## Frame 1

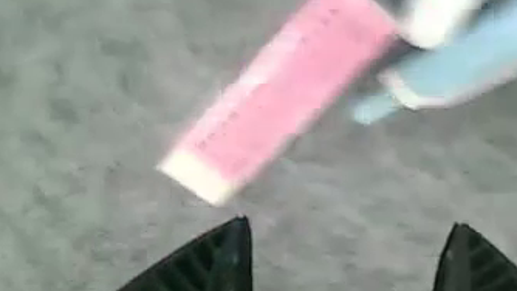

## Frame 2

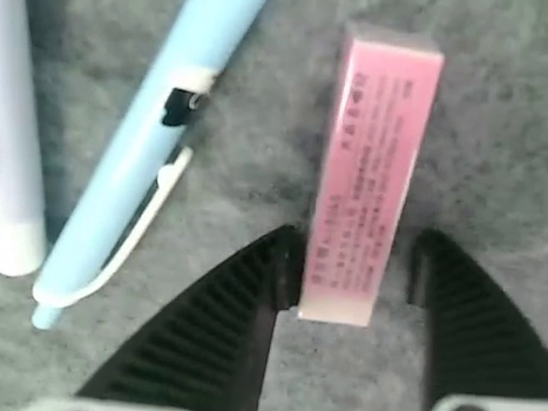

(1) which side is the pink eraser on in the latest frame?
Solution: Right.
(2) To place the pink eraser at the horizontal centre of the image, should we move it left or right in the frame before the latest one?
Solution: Left.
